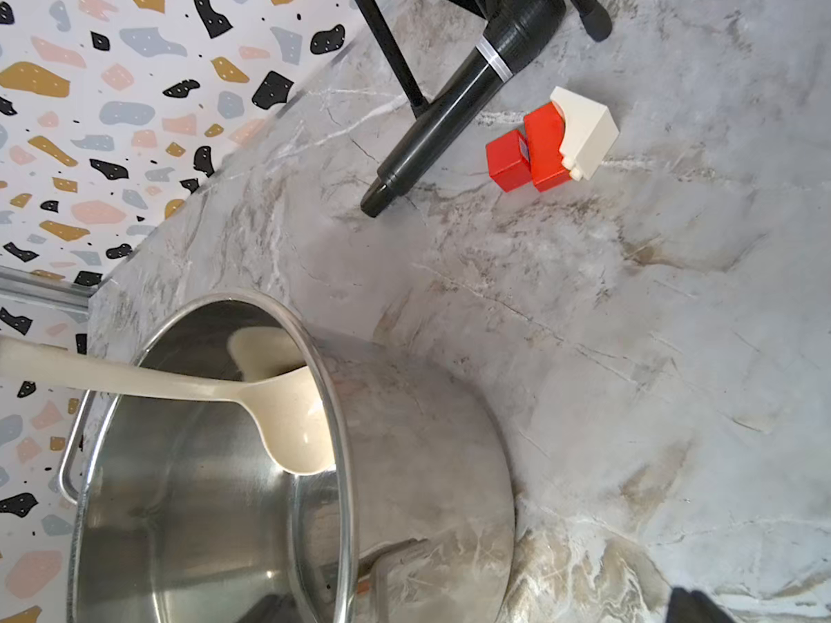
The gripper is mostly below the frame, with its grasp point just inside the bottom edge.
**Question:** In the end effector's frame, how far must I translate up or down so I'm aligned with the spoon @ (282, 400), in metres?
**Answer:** Shift 0.08 m down.

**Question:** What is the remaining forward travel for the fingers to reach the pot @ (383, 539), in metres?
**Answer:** Approx. 0.09 m.

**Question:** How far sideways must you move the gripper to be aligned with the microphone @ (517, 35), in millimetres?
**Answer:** 21 mm right or so.

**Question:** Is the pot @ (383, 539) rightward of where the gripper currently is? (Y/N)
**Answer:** N.

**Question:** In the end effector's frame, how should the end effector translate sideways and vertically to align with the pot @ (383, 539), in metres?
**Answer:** Shift 0.05 m left and 0.07 m down.

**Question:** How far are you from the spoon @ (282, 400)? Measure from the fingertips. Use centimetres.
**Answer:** About 26 cm from the spoon @ (282, 400).

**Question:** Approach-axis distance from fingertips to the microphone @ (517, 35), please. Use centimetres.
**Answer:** Something like 36 cm.

